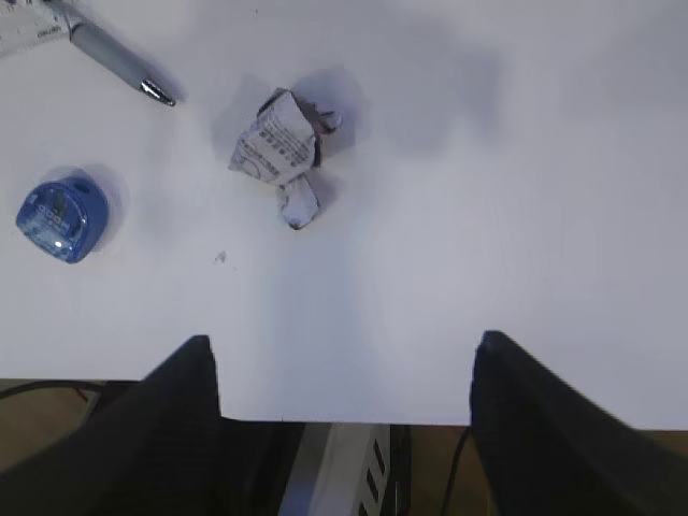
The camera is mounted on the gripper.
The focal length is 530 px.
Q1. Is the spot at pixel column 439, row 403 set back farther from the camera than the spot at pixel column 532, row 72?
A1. yes

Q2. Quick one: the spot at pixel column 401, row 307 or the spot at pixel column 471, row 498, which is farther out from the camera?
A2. the spot at pixel column 471, row 498

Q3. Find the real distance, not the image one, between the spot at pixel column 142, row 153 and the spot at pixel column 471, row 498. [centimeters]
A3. 121.2 cm

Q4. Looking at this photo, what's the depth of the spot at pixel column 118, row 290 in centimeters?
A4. 29.1 cm

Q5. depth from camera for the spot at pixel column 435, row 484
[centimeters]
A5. 122.5 cm

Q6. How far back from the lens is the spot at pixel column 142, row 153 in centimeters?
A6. 27.0 cm

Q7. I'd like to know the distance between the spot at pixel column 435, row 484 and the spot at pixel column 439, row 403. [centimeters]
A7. 106.6 cm

